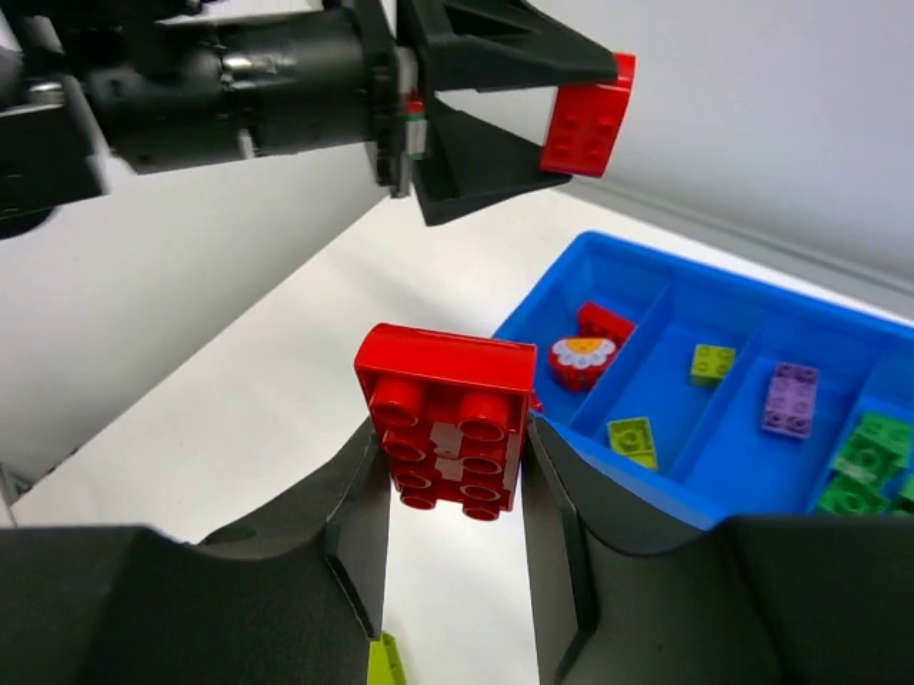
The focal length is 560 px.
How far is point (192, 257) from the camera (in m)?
0.737
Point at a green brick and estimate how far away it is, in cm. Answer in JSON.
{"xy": [711, 360], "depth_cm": 47.5}
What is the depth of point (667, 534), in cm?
7.2
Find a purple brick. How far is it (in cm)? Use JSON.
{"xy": [791, 388], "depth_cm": 44.2}
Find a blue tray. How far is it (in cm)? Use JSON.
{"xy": [721, 467], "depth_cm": 43.8}
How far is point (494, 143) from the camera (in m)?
0.293
